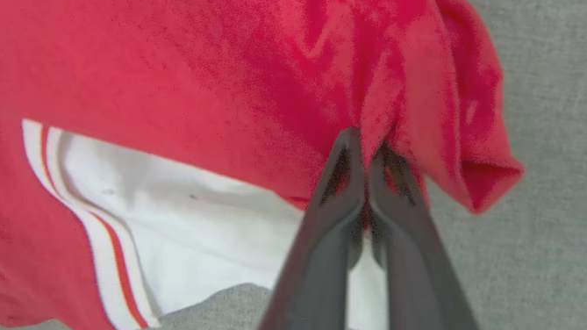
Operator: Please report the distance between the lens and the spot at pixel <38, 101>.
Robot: Relative to the camera, the spot at pixel <38, 101> sits at a depth of 16.1 cm.
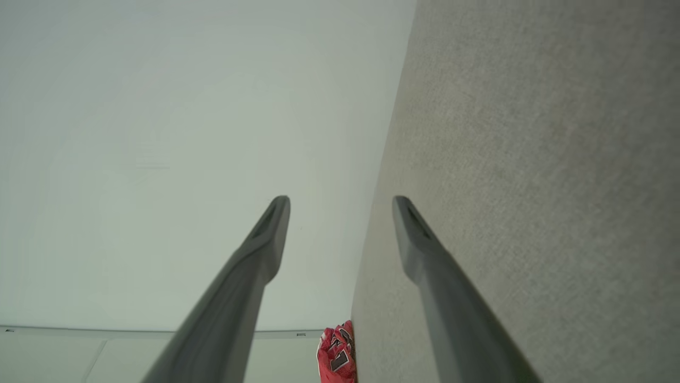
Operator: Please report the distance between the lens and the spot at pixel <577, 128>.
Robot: Relative to the camera, the spot at pixel <577, 128> sits at a depth of 11.1 cm.
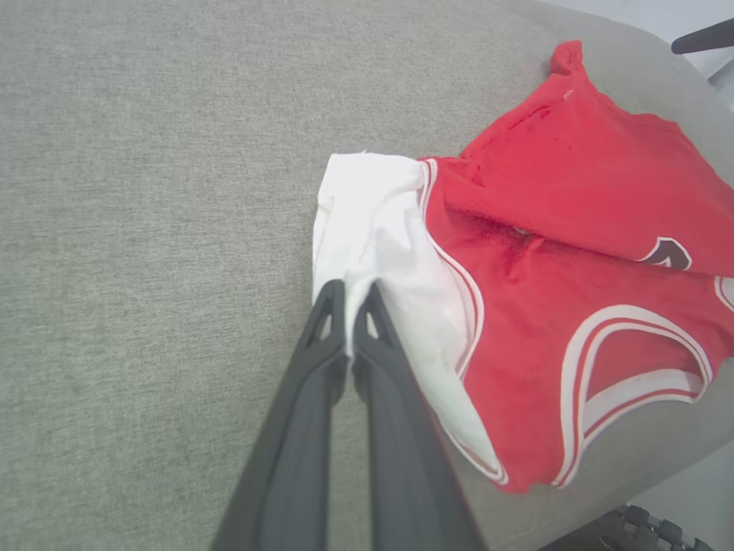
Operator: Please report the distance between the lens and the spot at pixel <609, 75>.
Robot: Relative to the camera, the spot at pixel <609, 75> sits at a depth of 37.3 cm.
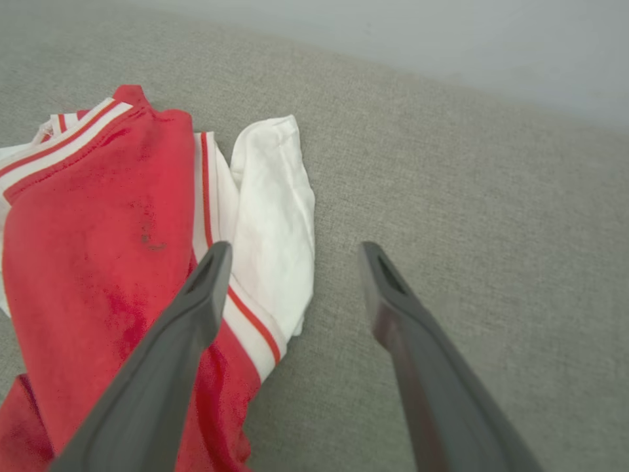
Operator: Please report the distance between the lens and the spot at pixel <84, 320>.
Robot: Relative to the camera, the spot at pixel <84, 320> sits at a depth of 12.6 cm.
